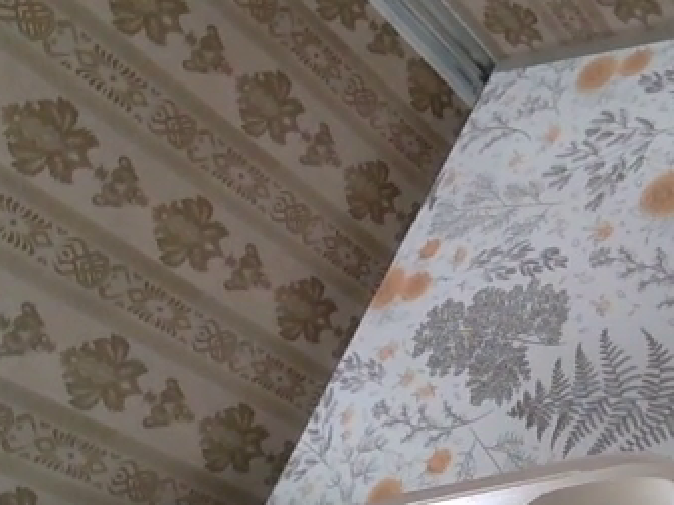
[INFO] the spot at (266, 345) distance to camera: 76.8 centimeters
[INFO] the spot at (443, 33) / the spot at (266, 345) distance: 37.2 centimeters
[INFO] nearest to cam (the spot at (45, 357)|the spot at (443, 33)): The spot at (45, 357)
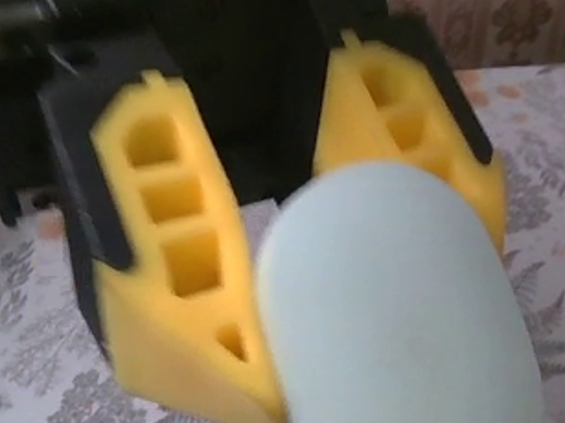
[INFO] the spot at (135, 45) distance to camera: 13.9 centimeters
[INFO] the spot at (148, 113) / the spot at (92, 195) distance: 1.9 centimeters
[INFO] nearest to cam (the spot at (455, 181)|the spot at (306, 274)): The spot at (306, 274)
